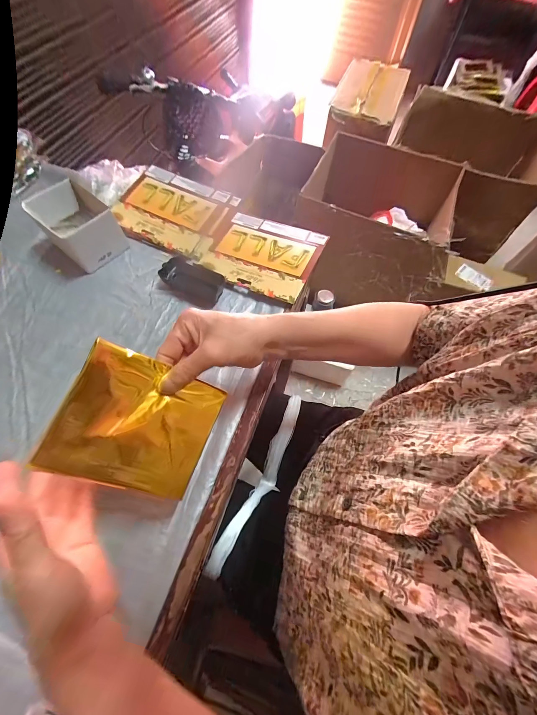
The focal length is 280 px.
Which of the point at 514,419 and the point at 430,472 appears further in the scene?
the point at 430,472

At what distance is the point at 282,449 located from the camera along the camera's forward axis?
553mm

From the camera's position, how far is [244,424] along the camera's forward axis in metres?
0.379

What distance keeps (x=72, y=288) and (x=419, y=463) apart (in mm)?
561

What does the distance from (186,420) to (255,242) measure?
0.357m

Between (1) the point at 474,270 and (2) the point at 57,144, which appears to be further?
(1) the point at 474,270

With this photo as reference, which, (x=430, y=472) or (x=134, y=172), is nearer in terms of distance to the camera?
(x=430, y=472)

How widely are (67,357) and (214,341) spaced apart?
0.982 feet

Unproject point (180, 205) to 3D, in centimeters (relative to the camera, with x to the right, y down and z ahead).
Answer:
(-16.9, -29.1, 54.5)

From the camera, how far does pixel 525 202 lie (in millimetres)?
1002

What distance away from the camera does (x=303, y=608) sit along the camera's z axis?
25.4 centimetres

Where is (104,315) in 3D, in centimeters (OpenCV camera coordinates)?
(-26.9, -7.0, 46.7)

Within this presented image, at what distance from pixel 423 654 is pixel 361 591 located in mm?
47

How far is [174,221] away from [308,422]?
0.483 m

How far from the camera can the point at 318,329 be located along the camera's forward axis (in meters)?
0.323

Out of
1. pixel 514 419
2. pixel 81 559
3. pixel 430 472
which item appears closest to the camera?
pixel 514 419

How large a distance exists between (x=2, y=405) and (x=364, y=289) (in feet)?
3.350

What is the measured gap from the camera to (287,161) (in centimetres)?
124.7

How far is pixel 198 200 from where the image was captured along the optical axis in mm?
552

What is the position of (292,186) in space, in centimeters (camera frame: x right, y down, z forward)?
(11.7, -83.4, 138.6)

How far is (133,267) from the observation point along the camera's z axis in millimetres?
511

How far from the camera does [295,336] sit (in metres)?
0.314

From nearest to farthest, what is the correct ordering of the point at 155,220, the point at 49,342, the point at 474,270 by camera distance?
the point at 49,342
the point at 155,220
the point at 474,270
